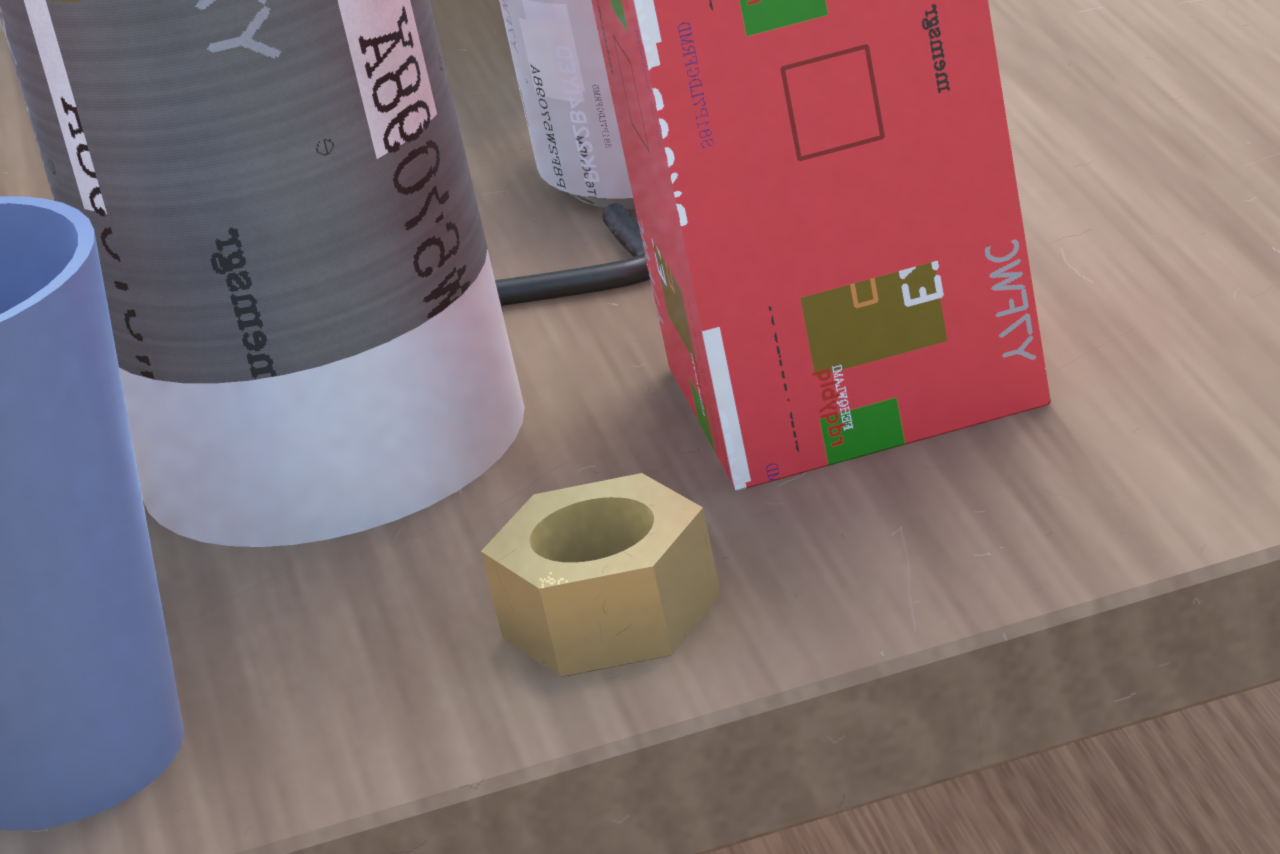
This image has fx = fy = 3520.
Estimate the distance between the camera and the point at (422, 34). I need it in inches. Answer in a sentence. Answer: The camera is separated from the point at (422, 34) by 28.9 in.
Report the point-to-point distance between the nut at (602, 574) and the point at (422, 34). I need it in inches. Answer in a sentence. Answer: The segment joining the nut at (602, 574) and the point at (422, 34) has a length of 5.2 in.
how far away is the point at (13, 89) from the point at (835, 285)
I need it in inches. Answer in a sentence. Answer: The point at (13, 89) lies at a distance from the point at (835, 285) of about 15.6 in.
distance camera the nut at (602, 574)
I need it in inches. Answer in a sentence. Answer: From where the picture was taken, the nut at (602, 574) is about 26.5 in away.
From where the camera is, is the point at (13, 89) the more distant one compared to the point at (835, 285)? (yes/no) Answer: yes
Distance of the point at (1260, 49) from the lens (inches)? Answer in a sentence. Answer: From where the picture was taken, the point at (1260, 49) is about 34.9 in away.
